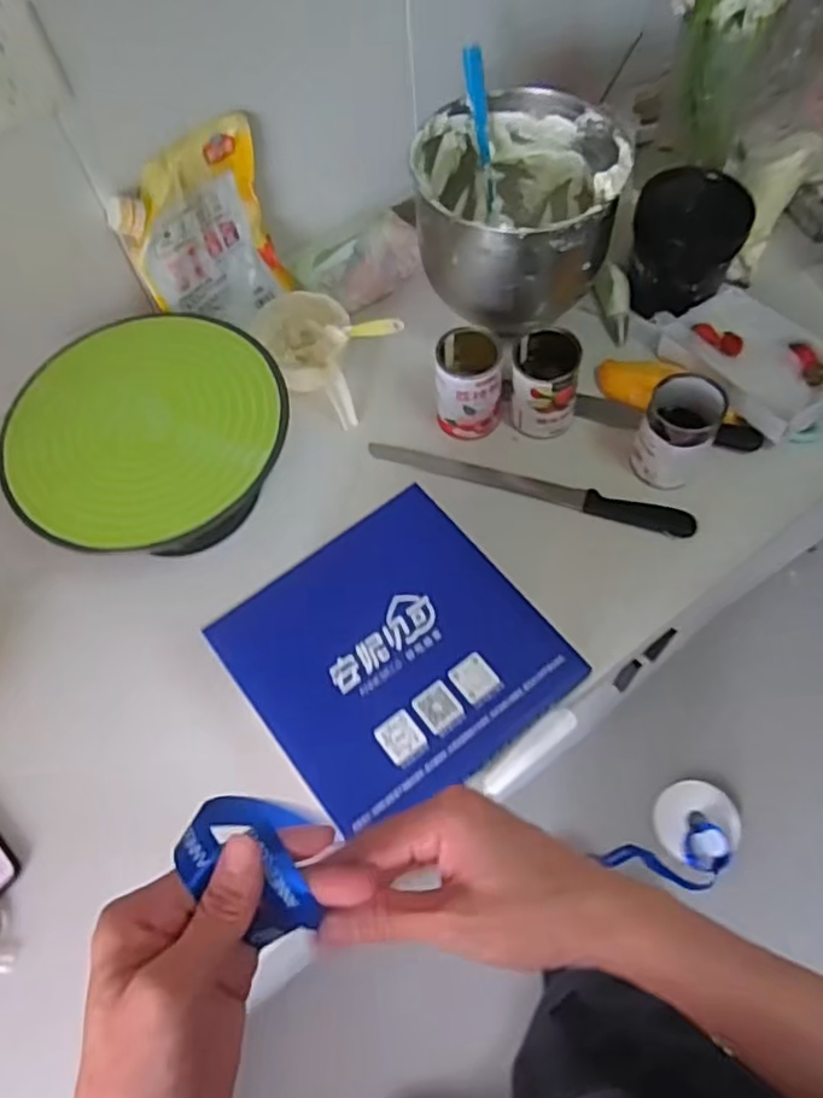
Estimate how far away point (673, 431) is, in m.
0.762
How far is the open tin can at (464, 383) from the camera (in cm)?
84.1
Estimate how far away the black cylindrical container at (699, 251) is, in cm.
87.0
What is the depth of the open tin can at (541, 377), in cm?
83.4
